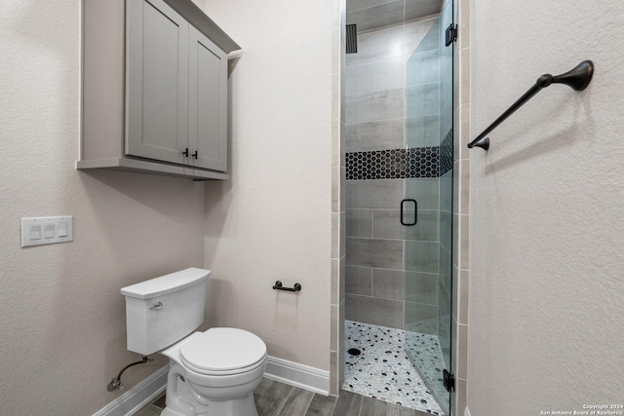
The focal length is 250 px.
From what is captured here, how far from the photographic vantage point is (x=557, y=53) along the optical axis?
0.54 m

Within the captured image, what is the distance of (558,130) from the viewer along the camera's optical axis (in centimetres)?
53

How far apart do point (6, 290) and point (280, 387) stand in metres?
1.44

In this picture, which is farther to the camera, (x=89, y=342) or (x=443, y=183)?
(x=443, y=183)

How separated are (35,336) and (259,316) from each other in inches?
42.4

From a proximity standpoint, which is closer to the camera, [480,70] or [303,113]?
[480,70]

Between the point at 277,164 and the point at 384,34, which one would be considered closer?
the point at 277,164

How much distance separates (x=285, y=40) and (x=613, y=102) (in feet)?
5.62

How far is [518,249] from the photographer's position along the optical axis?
709 millimetres

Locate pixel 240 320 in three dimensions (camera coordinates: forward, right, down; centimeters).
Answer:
(180, -52, 81)

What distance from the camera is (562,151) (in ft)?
1.71

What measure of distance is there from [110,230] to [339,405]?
160 cm

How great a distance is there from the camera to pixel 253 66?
1.75m

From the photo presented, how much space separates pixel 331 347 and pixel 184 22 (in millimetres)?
2052

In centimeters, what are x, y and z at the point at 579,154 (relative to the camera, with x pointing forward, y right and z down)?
(47, 50, -10)

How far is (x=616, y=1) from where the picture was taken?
15.1 inches

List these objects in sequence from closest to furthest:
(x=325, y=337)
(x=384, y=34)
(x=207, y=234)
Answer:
1. (x=325, y=337)
2. (x=207, y=234)
3. (x=384, y=34)

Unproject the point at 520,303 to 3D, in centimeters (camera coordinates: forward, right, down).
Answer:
(69, 58, 26)

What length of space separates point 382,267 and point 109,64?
2.34 m

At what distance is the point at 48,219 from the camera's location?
3.55 feet

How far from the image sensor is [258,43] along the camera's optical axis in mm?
1731

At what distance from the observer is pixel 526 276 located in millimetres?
664

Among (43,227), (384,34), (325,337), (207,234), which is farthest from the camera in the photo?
(384,34)
